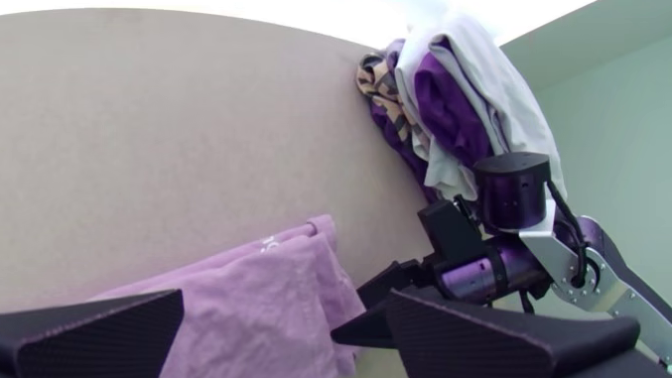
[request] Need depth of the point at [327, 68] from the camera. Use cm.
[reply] 43.8 cm
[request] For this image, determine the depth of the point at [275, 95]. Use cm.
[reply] 36.3 cm
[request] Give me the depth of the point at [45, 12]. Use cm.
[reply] 20.3 cm
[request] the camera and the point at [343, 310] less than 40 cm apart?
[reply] yes
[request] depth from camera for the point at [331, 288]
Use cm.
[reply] 29.8 cm
